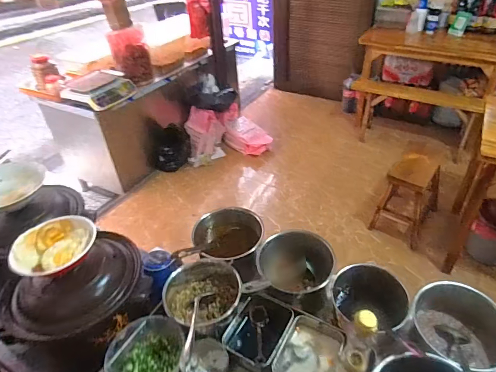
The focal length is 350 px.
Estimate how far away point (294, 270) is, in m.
0.75
